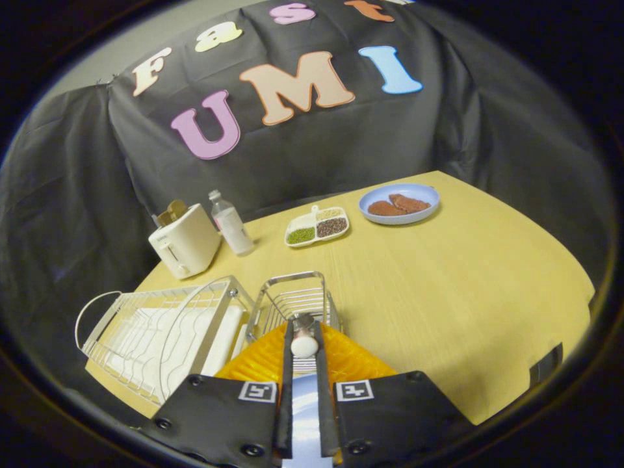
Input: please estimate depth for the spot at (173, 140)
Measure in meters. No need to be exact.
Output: approx. 0.69 meters
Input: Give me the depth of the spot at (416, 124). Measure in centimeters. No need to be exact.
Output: approx. 61 centimeters
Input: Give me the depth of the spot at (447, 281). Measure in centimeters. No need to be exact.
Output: approx. 26 centimeters
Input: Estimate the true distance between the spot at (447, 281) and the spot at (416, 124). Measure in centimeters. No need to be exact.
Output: approx. 67 centimeters
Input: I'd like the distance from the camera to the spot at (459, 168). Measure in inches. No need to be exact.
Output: approx. 26 inches
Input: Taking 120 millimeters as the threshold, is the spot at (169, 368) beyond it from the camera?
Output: yep
